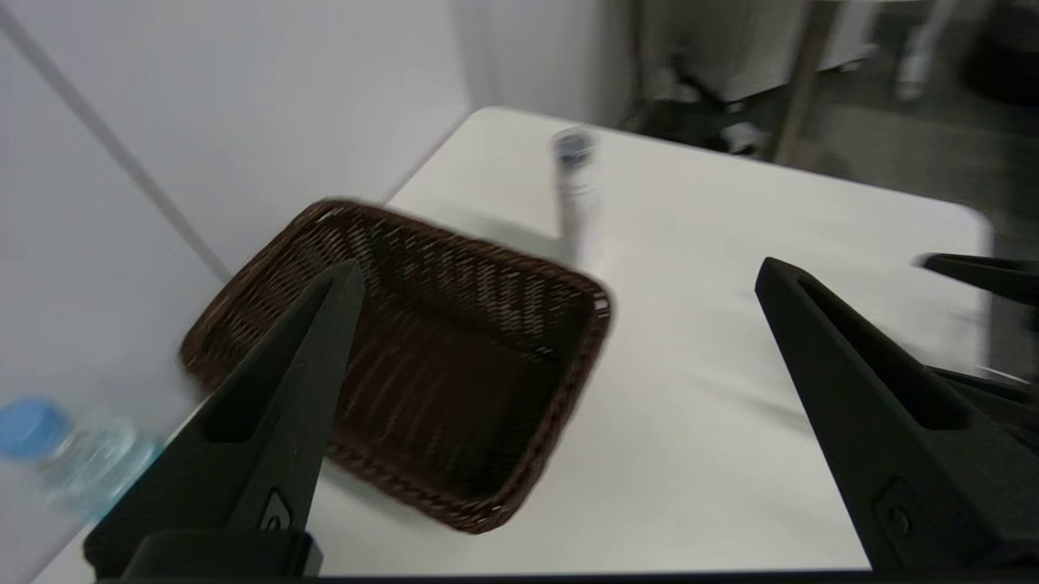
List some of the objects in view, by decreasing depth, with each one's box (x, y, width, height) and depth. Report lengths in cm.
1. brown wicker basket: [181, 200, 429, 333]; 47.8 cm
2. white cylindrical bottle: [554, 127, 48, 144]; 45.4 cm
3. clear plastic bottle: [0, 397, 159, 122]; 31.0 cm

